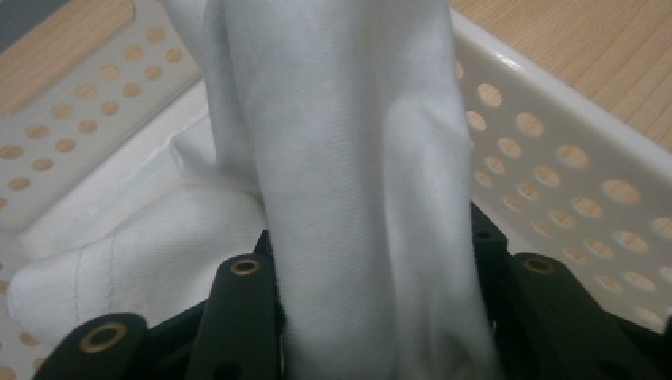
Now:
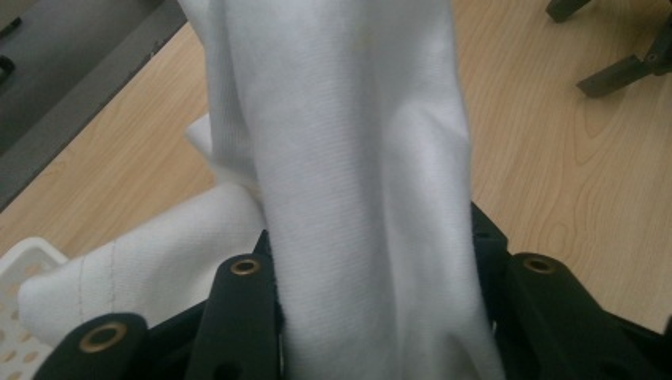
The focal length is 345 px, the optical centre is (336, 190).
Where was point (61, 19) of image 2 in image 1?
out of view
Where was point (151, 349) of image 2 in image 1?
on the gripper
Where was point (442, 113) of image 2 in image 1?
moved
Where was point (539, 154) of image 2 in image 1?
out of view
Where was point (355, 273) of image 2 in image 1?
moved
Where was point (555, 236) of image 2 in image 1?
out of view
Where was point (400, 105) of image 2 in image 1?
moved
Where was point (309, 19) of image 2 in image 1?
moved
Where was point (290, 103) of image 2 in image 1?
moved
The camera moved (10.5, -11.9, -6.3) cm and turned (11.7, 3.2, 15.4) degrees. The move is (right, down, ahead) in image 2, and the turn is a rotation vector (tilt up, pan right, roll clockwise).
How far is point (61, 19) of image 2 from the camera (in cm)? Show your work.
In image 1: out of view, so can't triangulate
Estimated depth ≈ 160.2 cm
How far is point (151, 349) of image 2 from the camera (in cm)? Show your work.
In image 1: it moves with the camera, so can't triangulate
Estimated depth ≈ 6.3 cm
